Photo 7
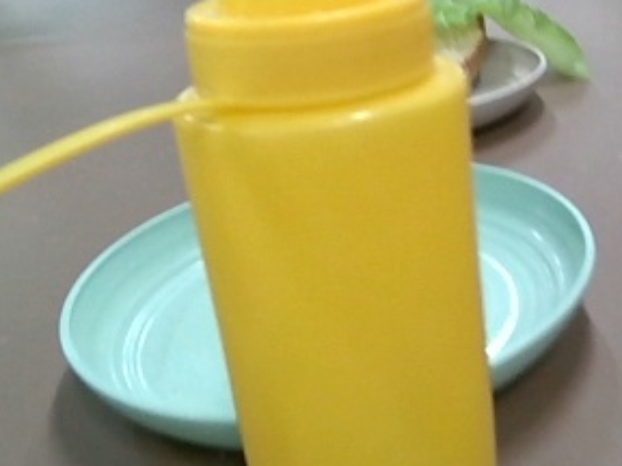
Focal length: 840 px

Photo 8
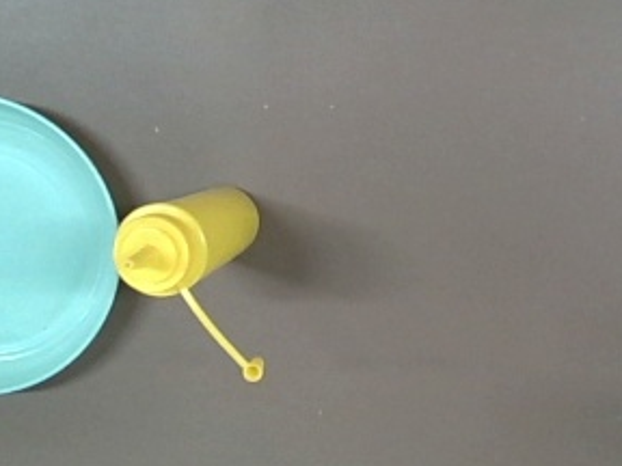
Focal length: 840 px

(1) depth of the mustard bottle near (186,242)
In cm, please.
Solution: 43.1
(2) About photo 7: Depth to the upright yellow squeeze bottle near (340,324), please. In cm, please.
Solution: 12.6
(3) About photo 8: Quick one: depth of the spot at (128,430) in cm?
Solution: 60.3
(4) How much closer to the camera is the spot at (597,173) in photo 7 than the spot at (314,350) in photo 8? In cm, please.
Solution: 15.8
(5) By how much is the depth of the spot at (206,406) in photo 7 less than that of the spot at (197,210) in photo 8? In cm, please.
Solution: 19.2
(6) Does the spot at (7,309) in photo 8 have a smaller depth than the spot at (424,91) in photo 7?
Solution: No.
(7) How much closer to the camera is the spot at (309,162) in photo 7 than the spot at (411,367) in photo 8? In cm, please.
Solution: 45.2
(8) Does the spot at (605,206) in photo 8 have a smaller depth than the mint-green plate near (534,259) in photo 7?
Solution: No.
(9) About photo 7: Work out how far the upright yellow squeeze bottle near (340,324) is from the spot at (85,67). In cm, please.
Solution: 76.2
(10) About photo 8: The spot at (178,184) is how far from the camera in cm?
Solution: 57.4
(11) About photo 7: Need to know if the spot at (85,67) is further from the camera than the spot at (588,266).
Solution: Yes.
